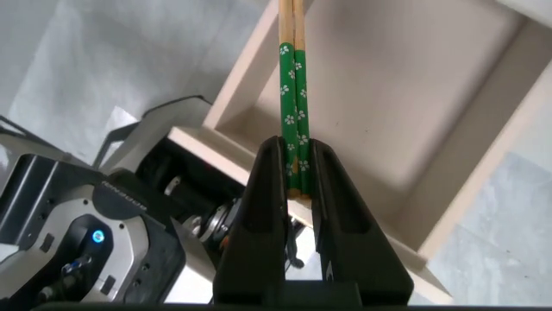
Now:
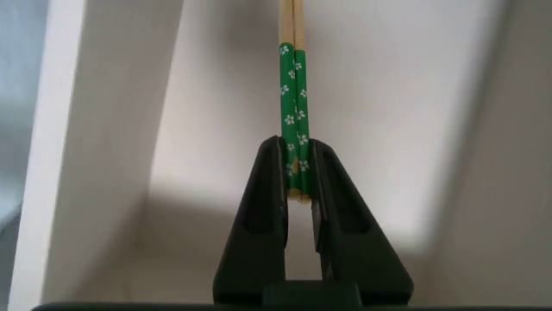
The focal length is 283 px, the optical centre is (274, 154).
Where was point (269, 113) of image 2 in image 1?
[340, 73]
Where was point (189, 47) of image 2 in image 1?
[309, 24]
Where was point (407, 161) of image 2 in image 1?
[411, 125]
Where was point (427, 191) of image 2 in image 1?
[418, 147]
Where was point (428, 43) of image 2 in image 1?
[444, 58]
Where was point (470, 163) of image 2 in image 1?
[447, 135]
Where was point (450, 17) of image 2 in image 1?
[461, 47]
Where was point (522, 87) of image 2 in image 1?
[485, 94]
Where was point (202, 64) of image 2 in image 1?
[312, 35]
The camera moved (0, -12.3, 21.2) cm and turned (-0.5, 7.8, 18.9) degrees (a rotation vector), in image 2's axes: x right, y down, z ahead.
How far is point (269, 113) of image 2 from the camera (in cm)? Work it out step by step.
Match in image 1: (340, 73)
Lens distortion: small
Without the rotation = (340, 73) rotated by (0.5, -7.8, -18.9) degrees = (272, 61)
Shift in y = 61 - 113 = -52 px
Pixels from centre = 61 - 154 = -93 px
Depth = (focal length × move down - pixels from centre × move ahead) / shift = (283 × (-12.3) - (-93) × 21.2) / (-52) = (-3480.9 - (-1971.6)) / (-52) = -1509.3 / (-52) = 29.0 cm
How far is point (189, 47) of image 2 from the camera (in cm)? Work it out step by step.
Match in image 1: (309, 24)
Lens distortion: small
Without the rotation = (309, 24) rotated by (0.5, -7.8, -18.9) degrees = (226, 23)
Shift in x = 226 - 189 = 37 px
Pixels from centre = 226 - 274 = -48 px
Depth = (focal length × move right - pixels from centre × move ahead) / shift = (283 × 0 - (-48) × 21.2) / 37 = (0 - (-1017.6)) / 37 = 1017.6 / 37 = 27.5 cm
